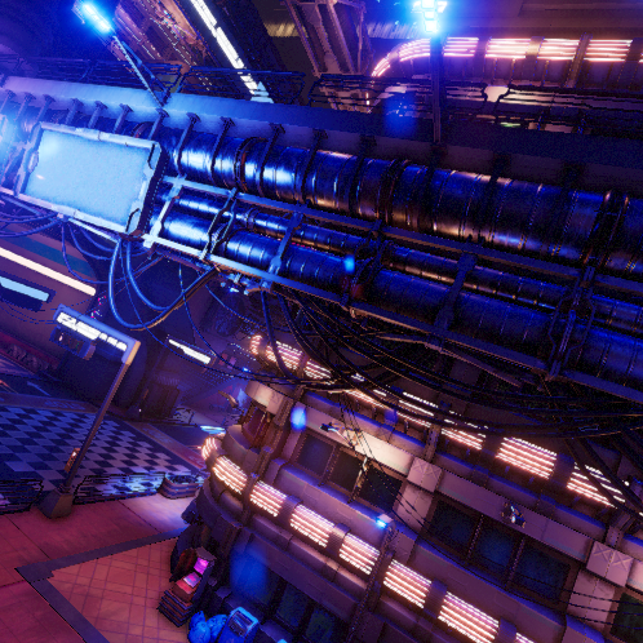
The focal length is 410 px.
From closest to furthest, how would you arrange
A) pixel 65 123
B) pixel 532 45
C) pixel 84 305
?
pixel 532 45, pixel 65 123, pixel 84 305

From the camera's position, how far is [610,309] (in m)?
9.34

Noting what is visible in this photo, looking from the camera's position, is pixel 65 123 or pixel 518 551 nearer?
pixel 518 551

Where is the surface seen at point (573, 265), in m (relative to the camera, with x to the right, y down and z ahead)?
(5.72, -1.26, 9.29)

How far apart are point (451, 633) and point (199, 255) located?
13.4 meters

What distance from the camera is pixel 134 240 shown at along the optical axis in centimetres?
1632

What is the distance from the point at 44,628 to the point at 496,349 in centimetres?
1341

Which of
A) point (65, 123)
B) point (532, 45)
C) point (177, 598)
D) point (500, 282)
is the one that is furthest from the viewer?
point (65, 123)

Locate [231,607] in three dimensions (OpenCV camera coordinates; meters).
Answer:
(-2.99, 9.57, 13.65)

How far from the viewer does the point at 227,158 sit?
13162 mm

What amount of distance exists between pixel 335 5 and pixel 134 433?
95.5 ft

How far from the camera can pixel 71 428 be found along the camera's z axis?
86.1 feet

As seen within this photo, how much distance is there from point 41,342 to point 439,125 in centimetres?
4143

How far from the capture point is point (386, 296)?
35.0 feet

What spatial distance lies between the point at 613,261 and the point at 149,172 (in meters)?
13.0

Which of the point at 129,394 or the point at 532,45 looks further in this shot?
the point at 129,394

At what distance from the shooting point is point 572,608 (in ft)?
35.3

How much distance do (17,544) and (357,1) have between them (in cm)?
2586

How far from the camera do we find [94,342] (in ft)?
58.8

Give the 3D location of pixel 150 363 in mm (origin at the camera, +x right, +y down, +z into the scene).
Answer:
(-15627, 3876, 37995)

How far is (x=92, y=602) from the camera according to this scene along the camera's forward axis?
40.2ft

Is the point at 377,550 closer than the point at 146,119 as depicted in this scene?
Yes

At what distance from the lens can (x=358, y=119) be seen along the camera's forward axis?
1126 centimetres
